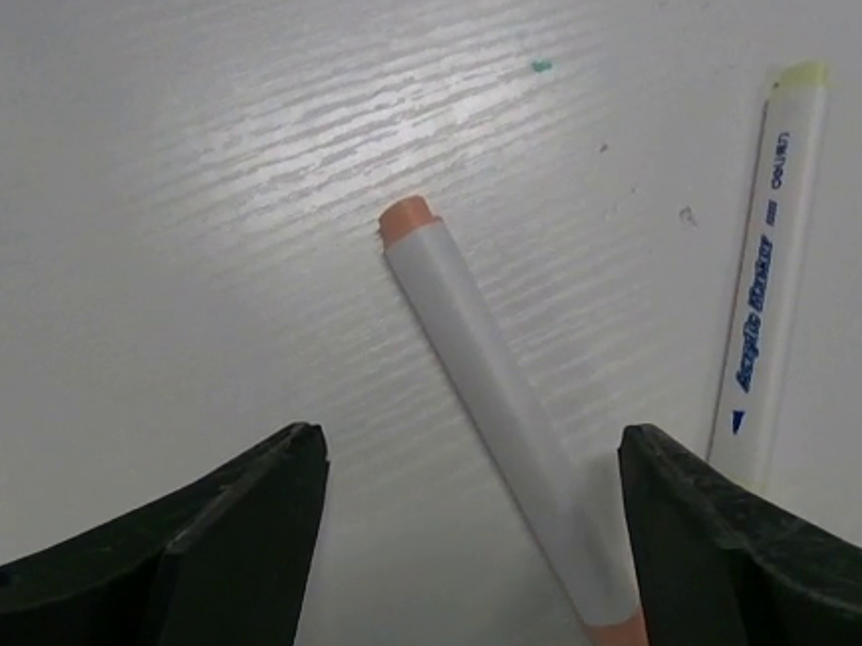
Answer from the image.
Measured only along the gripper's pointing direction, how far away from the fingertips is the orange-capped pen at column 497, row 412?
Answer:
0.8 centimeters
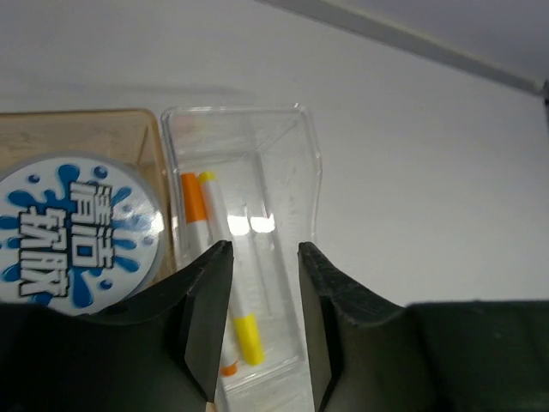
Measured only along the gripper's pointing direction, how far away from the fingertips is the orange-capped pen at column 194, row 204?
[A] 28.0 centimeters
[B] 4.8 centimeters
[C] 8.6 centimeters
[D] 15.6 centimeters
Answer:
[B] 4.8 centimeters
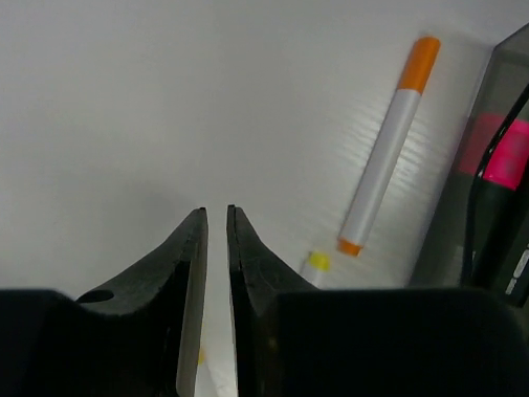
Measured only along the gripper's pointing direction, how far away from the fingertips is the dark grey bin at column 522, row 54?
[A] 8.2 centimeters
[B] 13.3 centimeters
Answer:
[A] 8.2 centimeters
